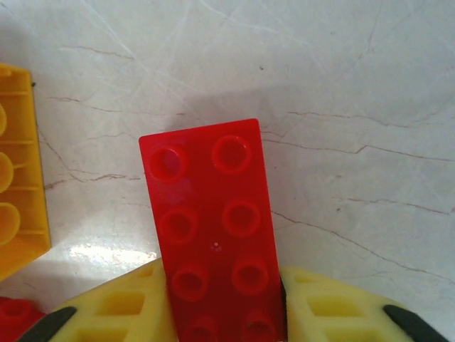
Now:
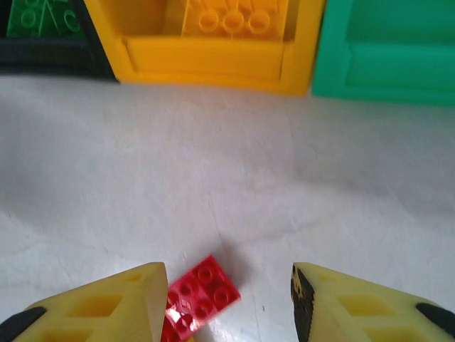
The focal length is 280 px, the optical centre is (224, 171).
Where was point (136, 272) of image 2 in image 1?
on the gripper
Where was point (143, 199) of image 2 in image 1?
out of view
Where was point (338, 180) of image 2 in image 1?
out of view
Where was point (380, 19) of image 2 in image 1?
out of view
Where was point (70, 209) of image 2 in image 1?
out of view
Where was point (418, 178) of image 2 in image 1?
out of view
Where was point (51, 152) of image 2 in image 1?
out of view
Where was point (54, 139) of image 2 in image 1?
out of view
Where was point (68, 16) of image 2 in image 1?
out of view
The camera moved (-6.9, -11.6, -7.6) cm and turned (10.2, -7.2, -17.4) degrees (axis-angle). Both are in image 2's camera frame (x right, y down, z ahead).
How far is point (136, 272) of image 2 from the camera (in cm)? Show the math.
Match in image 1: it moves with the camera, so can't triangulate
Depth by eye: about 8.2 cm
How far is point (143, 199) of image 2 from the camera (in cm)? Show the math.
Match in image 1: out of view, so can't triangulate
Depth by eye: about 20.6 cm
